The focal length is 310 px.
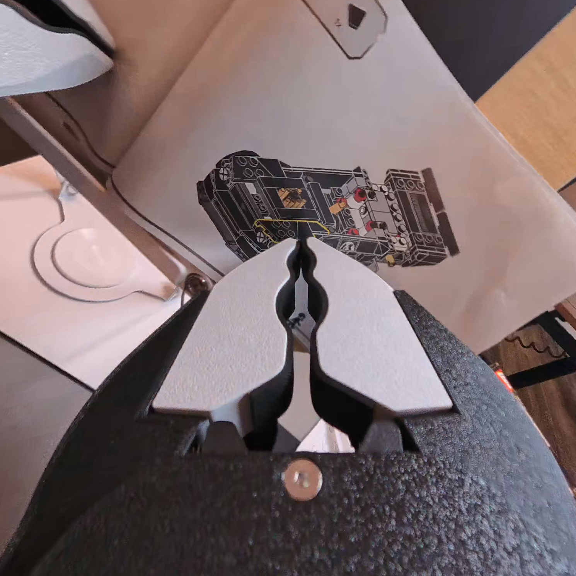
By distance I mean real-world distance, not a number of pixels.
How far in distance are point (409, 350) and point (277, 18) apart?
0.380 feet

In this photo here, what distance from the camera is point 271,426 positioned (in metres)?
0.307

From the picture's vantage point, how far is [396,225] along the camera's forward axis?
0.125 meters

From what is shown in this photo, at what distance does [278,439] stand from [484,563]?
0.940 ft

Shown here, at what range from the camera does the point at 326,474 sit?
0.173ft

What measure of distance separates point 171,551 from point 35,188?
34.4cm

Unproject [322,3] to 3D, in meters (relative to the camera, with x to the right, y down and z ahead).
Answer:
(0.012, -0.096, 0.096)

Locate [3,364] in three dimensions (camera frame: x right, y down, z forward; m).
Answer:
(-0.188, 0.049, 0.223)

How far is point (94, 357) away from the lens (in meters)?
0.252

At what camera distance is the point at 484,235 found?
0.393 feet

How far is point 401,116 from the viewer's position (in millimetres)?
110

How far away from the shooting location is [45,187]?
29.2 centimetres

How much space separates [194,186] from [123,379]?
0.085 m

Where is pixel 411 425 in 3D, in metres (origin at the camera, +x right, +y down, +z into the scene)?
(0.025, 0.027, 0.062)

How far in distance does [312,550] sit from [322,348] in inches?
1.53

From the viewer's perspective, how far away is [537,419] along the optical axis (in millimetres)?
2318

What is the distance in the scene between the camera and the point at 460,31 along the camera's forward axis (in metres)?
0.100
